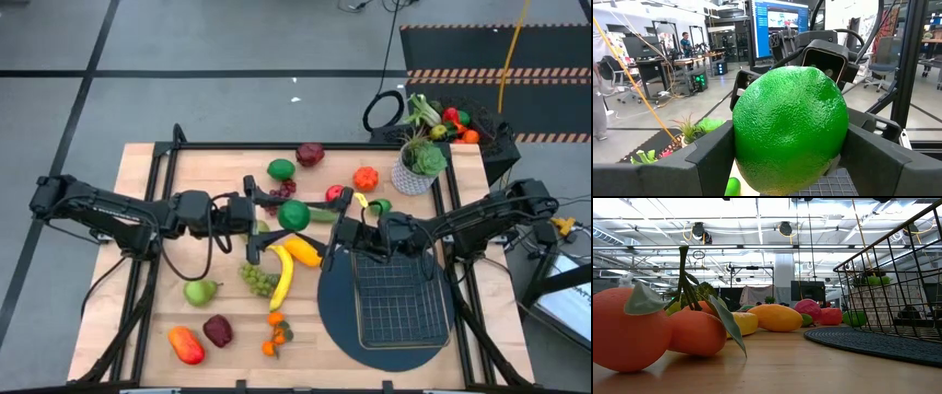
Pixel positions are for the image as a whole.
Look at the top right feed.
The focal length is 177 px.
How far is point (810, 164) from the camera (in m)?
0.08
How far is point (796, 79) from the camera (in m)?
0.09
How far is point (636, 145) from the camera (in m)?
2.40
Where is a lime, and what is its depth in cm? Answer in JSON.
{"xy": [790, 109], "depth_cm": 8.2}
